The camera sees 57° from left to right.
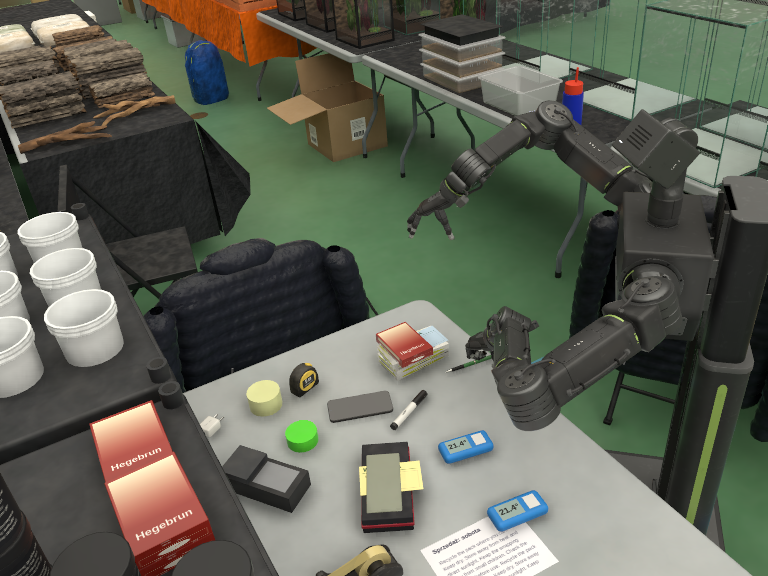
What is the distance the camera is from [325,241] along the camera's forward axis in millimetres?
3870

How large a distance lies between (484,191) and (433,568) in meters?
3.14

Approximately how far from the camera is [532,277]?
3431mm

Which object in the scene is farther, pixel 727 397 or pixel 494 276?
pixel 494 276

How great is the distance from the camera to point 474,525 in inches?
55.02

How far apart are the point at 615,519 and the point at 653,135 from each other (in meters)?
0.74

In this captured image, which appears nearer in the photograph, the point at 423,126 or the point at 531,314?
the point at 531,314

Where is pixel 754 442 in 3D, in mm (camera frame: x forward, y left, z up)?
(2477, -1288, -537)

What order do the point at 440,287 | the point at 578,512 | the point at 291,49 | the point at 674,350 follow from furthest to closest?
the point at 291,49 > the point at 440,287 > the point at 674,350 > the point at 578,512

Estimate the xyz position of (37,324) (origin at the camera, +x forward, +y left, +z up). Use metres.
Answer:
(1.273, 0.619, -0.065)

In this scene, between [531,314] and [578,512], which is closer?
[578,512]

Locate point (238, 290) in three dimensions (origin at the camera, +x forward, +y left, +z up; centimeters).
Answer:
(201.9, 41.2, -0.7)

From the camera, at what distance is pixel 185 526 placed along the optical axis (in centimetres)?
81.9

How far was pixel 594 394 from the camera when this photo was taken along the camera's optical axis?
273.3 cm

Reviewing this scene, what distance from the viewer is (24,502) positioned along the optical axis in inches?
36.69

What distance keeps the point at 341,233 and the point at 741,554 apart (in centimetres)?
248.1

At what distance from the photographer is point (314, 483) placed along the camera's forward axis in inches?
59.68

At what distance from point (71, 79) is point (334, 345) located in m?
2.49

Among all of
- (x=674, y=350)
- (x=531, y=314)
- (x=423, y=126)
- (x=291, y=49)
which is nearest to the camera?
(x=674, y=350)

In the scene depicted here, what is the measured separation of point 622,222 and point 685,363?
0.43 metres

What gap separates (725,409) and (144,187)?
280.9cm

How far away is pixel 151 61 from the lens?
7.16 meters

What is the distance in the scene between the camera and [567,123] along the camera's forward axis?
1.74 m
